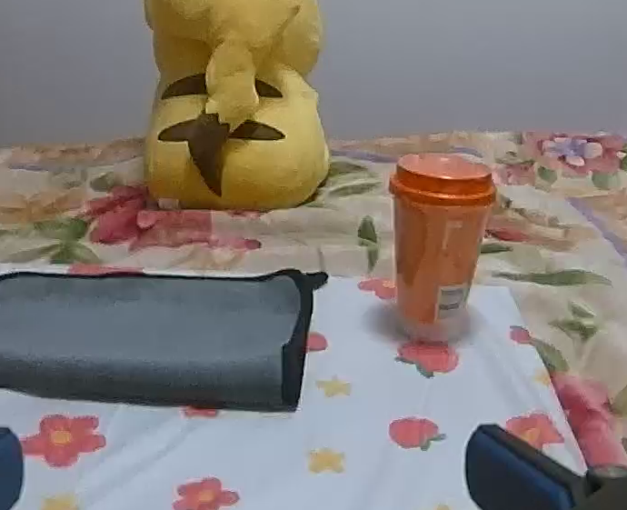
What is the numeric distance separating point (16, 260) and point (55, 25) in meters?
1.29

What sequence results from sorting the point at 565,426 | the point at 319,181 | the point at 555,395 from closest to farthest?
1. the point at 565,426
2. the point at 555,395
3. the point at 319,181

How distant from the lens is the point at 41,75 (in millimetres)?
1809

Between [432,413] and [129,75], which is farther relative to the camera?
[129,75]

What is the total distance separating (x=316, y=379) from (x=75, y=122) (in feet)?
5.33

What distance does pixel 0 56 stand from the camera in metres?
1.78

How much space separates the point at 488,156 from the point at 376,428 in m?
0.72

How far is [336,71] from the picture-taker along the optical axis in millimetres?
1805

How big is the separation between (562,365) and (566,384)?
2.8 centimetres

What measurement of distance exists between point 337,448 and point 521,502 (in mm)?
307

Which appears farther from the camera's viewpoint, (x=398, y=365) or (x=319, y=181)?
(x=319, y=181)

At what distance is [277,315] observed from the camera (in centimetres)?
54.0

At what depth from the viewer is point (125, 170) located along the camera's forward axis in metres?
1.01

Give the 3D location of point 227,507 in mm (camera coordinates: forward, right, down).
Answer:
(352, -46, 140)

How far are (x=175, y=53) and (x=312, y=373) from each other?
0.52 meters

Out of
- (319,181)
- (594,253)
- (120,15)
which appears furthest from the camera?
(120,15)

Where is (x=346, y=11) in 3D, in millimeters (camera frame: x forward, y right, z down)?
(1739, 98, -658)

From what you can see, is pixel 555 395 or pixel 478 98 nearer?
pixel 555 395

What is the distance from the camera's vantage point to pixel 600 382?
49.9 centimetres

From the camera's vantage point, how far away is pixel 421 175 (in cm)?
48.5

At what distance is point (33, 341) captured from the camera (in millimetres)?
472

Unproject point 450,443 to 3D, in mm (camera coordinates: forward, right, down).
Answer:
(411, 88, 119)

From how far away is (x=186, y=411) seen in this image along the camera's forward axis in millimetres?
435
